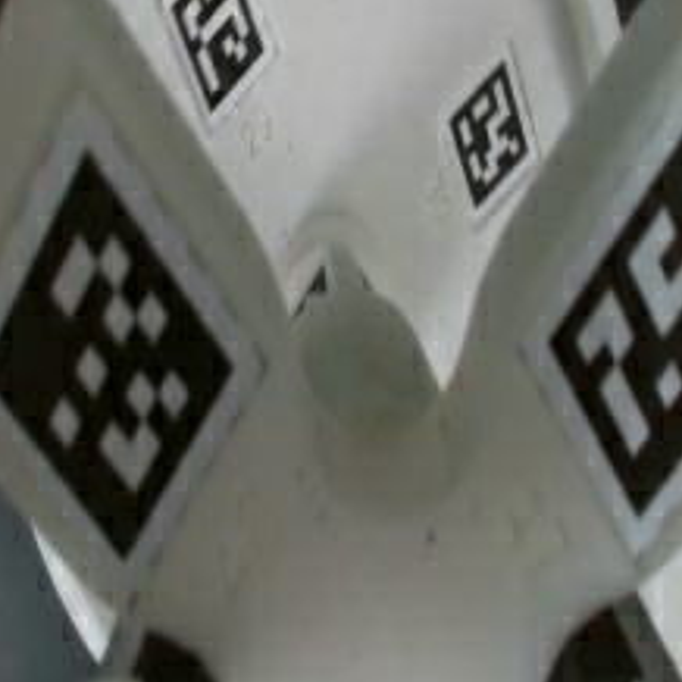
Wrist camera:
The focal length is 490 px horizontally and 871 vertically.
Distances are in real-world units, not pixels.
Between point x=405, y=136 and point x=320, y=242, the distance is 3.3cm.
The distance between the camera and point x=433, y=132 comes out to 16.0cm.
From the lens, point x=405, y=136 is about 15.9cm away.
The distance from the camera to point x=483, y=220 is 16.8cm.
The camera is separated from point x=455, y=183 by 16.4cm.
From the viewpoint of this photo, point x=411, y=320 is 17.1cm away.
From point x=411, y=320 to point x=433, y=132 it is 3.6cm.
